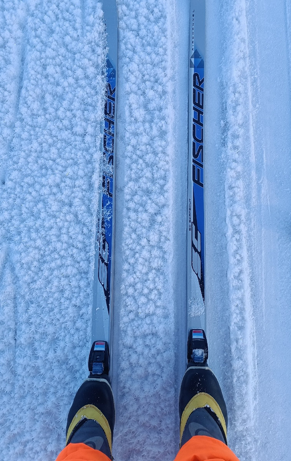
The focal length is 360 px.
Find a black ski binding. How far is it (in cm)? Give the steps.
Pixel: (197, 347)
Opposite edges: (196, 328), (198, 365)
Apparent size = √((198 - 196)² + (365 - 328)²) = 37 px
True size ≈ 8.5 cm
Distance from the camera = focal length × true size / apparent size = 360 × 8.5 / 37 = 82.7 cm
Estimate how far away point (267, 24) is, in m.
0.920
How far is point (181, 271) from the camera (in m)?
0.872
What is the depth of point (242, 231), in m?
0.871
